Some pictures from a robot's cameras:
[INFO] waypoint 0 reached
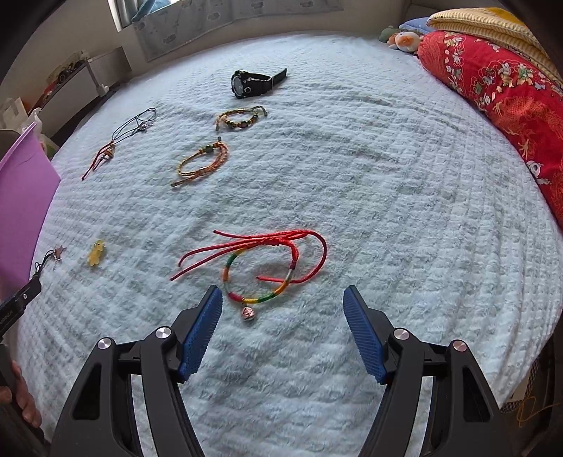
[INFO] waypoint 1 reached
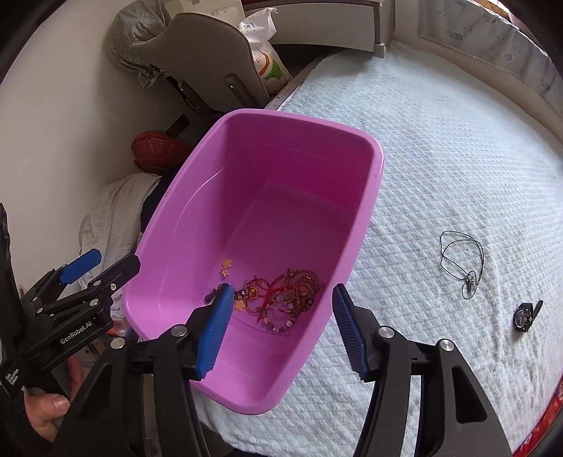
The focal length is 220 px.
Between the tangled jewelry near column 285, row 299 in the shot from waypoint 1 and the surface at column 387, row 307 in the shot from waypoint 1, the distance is eighteen centimetres.
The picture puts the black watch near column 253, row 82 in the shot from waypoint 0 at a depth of twenty-eight centimetres.
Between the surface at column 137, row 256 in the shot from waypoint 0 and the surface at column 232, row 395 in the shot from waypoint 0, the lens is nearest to the surface at column 232, row 395 in the shot from waypoint 0.
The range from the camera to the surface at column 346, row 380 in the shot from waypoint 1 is thirty-one centimetres.
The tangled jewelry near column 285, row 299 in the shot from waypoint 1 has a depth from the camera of thirty-seven centimetres.
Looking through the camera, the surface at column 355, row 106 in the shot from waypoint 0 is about twenty-five centimetres away.
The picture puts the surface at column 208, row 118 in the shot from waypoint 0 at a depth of twenty-six centimetres.
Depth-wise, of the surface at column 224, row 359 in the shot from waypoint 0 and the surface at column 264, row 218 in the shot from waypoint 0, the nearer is the surface at column 224, row 359 in the shot from waypoint 0.
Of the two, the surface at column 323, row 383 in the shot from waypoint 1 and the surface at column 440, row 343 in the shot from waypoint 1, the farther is the surface at column 323, row 383 in the shot from waypoint 1.
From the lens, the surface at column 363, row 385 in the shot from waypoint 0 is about ten centimetres away.
